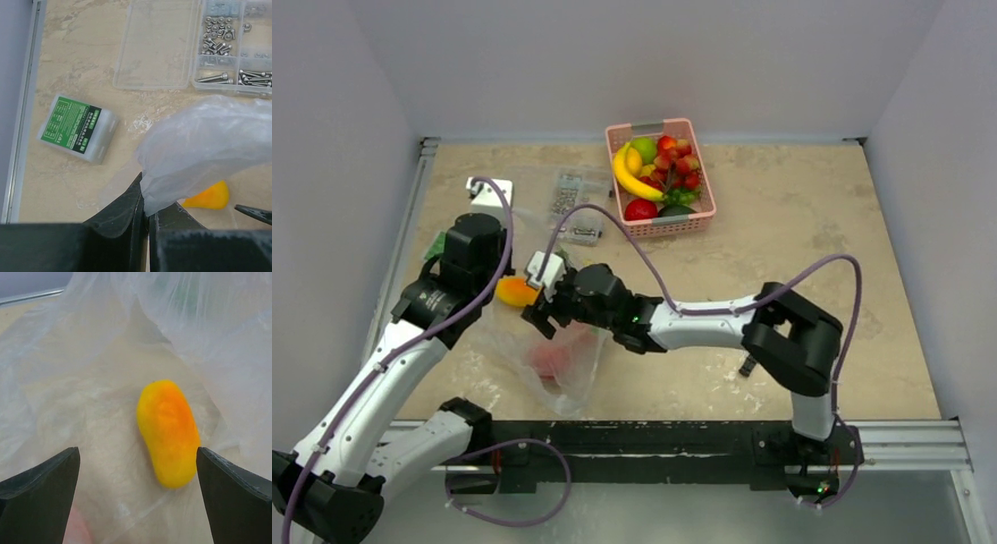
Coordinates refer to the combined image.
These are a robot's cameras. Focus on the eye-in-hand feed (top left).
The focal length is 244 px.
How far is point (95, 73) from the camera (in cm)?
44.3
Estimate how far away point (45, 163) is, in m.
0.416
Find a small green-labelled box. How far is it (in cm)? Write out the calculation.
Pixel: (78, 127)
Endpoints: (48, 114), (110, 141)
Size in the image = sqrt((110 - 48)^2 + (141 - 114)^2) = 68 px
Actual size ≈ 10.7 cm
Depth = focal length * actual size / size in the image = 244 * 10.7 / 68 = 38.4 cm
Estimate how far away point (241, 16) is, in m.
0.416
